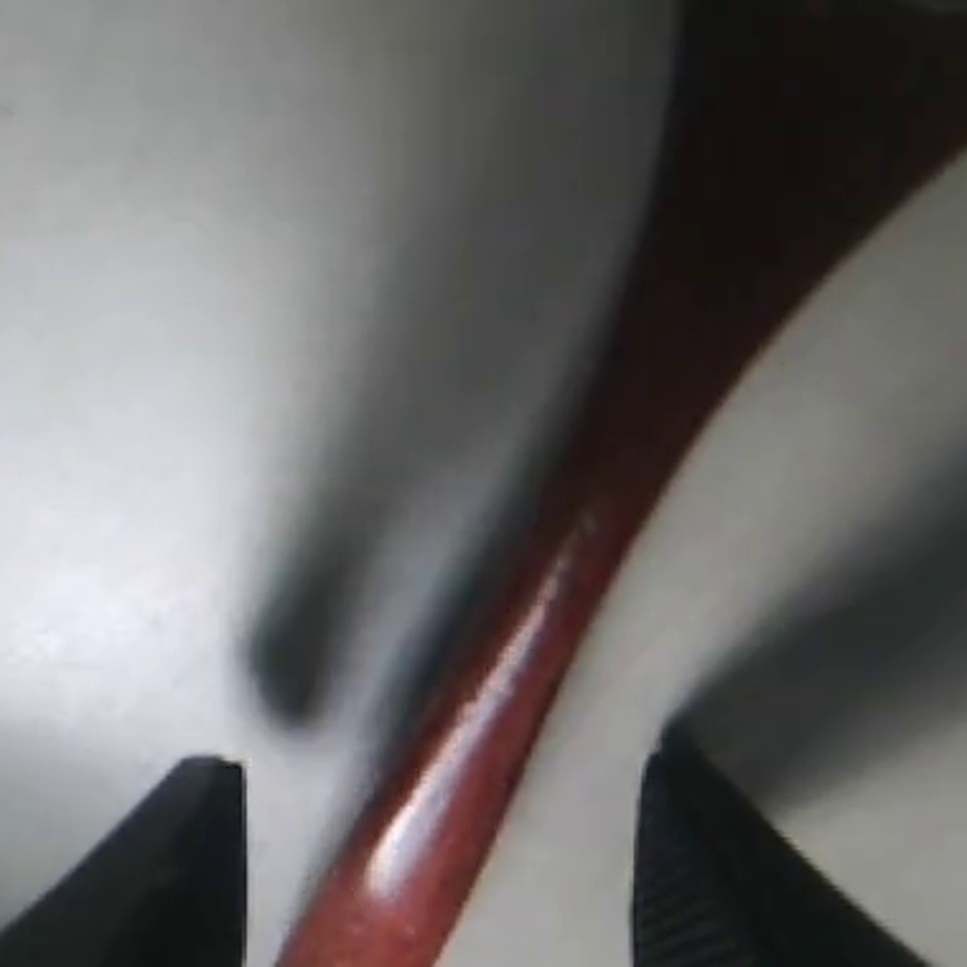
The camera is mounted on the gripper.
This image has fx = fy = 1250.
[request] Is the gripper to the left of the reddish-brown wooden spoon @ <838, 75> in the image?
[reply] Yes.
